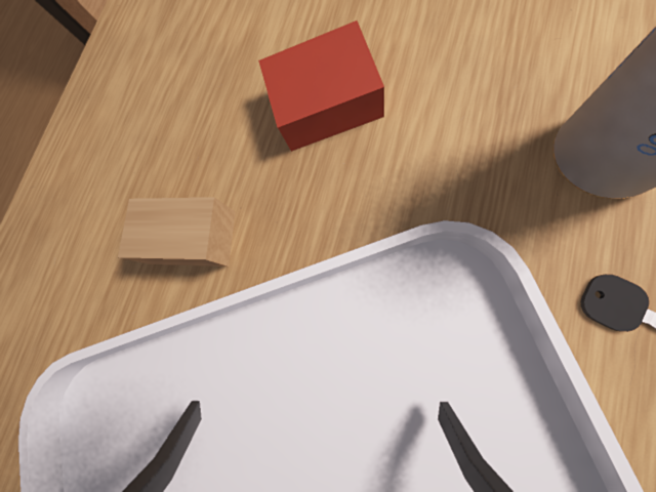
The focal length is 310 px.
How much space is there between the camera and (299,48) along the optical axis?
0.600 ft

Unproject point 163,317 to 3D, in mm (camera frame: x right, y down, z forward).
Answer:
(-103, 44, 191)

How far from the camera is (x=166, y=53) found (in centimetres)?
23.8

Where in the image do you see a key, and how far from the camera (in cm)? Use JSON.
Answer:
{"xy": [617, 303], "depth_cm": 14.7}

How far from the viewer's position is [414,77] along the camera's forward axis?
0.641 feet

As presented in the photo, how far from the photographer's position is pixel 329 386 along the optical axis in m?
0.162

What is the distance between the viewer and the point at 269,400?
166 mm

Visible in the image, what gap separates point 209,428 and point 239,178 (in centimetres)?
14.9

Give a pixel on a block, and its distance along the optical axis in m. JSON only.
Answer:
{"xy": [324, 86], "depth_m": 0.174}

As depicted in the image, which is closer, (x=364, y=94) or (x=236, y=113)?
(x=364, y=94)

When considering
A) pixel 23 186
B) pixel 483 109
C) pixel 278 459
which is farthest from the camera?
pixel 23 186

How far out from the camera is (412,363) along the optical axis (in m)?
0.157

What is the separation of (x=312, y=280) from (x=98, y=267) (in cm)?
15.1

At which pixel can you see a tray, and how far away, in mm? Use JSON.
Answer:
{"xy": [336, 383], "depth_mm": 162}

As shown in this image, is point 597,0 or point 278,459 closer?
point 278,459

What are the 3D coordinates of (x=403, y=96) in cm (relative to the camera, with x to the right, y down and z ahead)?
(4.8, -9.5, 19.4)

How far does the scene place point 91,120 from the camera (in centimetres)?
23.7

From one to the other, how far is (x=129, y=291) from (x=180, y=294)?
3.7 cm

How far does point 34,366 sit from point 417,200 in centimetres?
26.7

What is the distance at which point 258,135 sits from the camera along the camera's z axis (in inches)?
8.15
